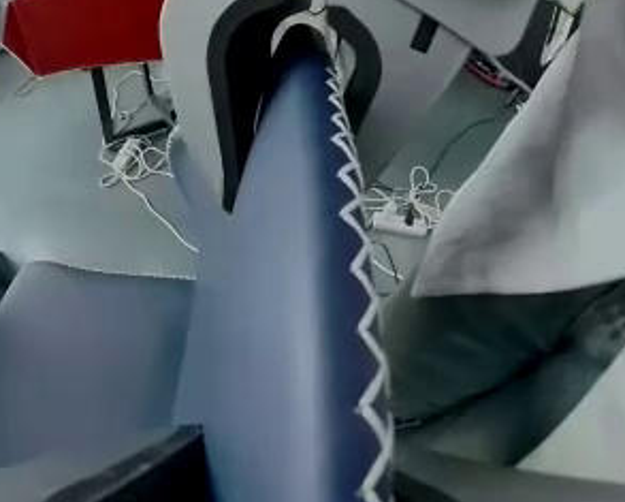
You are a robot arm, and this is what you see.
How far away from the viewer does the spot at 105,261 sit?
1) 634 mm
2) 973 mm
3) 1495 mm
2)
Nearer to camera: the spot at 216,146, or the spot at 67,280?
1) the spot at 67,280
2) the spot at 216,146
2)
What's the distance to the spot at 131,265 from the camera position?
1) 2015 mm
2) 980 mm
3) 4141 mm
2)
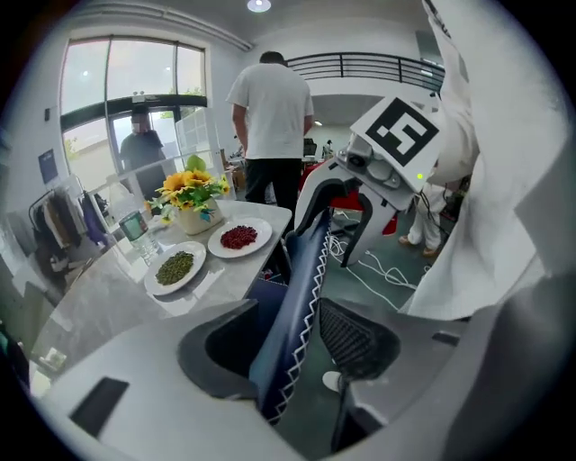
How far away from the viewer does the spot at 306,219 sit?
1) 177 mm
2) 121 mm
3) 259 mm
1)
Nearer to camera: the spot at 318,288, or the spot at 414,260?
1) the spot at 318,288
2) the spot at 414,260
1)
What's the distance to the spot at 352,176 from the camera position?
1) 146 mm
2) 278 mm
1)
